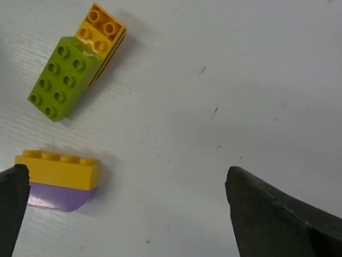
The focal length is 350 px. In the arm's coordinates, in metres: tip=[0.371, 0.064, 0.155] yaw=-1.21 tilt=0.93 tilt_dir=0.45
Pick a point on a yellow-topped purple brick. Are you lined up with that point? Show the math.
Yellow-topped purple brick: at (59, 178)
Going straight down, the gripper lands at: (153, 161)
Offset right in the picture ≈ -0.071 m
Offset up in the picture ≈ -0.013 m
Picture right, in the arm's axes = (cos(yaw), sin(yaw)) = (cos(-1.21), sin(-1.21)) = (0.353, -0.936)
Picture up, in the arm's axes = (-sin(yaw), cos(yaw)) = (0.936, 0.353)
Move = offset right * picture right + offset up * picture up = -0.071 * (0.353, -0.936) + (-0.013) * (0.936, 0.353) = (-0.037, 0.062) m
New position = tip + move = (0.371, 0.064) + (-0.037, 0.062) = (0.334, 0.126) m
Distance to move = sqrt((-0.037)^2 + 0.062^2) = 0.072 m
Lined up (within 0.02 m)? 0.072 >= 0.02, so no
